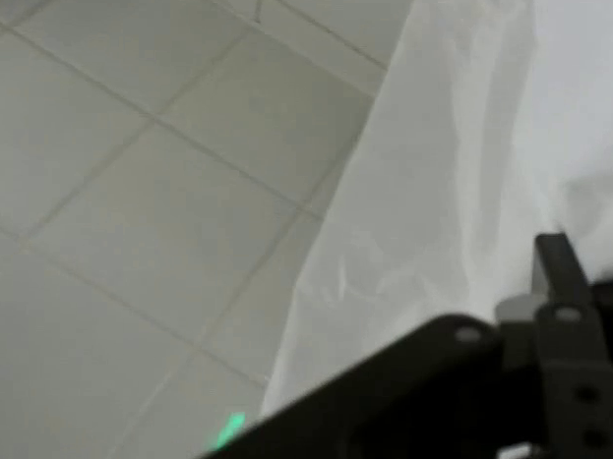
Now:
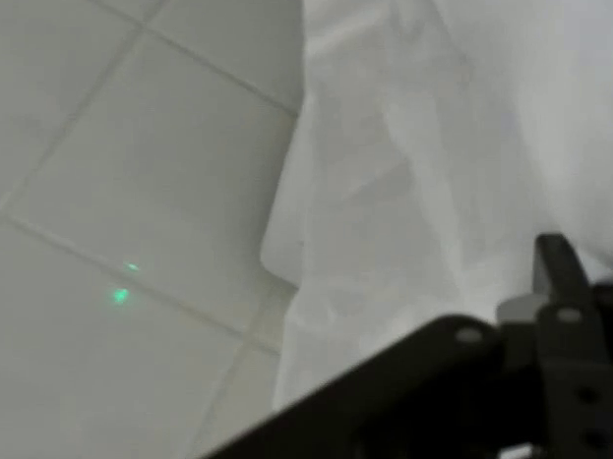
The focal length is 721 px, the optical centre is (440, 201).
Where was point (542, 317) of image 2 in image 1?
on the gripper
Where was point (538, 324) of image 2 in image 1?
on the gripper
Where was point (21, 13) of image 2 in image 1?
[219, 197]
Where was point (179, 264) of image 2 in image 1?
hidden
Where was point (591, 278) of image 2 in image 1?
on the gripper
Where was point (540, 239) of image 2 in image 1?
moved
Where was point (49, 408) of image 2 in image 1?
out of view
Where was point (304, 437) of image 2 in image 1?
on the gripper
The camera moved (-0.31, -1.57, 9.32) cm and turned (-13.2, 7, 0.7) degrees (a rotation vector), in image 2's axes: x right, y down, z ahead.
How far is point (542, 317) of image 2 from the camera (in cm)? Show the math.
Same point in image 1: it moves with the camera, so can't triangulate
Depth by eye ≈ 12.7 cm
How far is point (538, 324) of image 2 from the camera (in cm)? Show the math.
Same point in image 1: it moves with the camera, so can't triangulate
Depth by eye ≈ 12.5 cm
